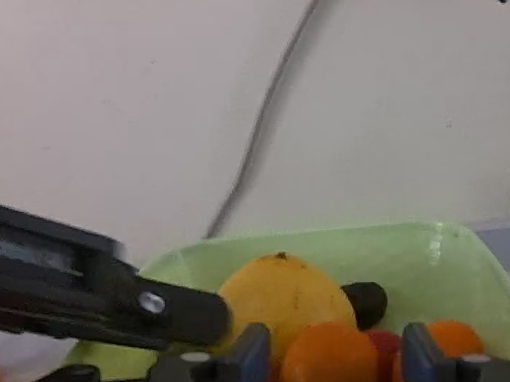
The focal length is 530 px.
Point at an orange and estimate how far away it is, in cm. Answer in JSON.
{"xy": [331, 361], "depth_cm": 18.4}
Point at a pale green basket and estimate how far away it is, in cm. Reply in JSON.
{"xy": [438, 270], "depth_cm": 26.9}
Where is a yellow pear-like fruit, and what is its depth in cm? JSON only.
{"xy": [283, 293], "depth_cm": 21.6}
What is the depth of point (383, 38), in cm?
38.8
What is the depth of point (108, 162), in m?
0.424
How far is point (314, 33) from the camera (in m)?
0.388
